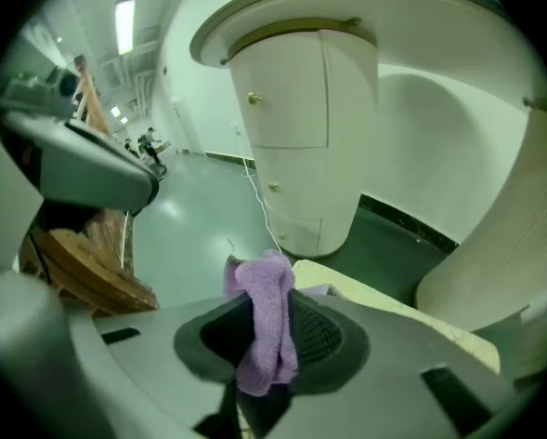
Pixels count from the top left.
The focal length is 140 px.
From this vantage point, how far off is the spot at [248, 151]? Tell me briefly.
=> 133.5 cm.
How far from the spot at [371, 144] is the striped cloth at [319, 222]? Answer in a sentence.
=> I can't tell, because I don't see any striped cloth.
depth of the spot at [167, 272]
Tell me briefly.
=> Roughly 66.8 cm from the viewpoint.
Does this frame include the cloth?
=> yes
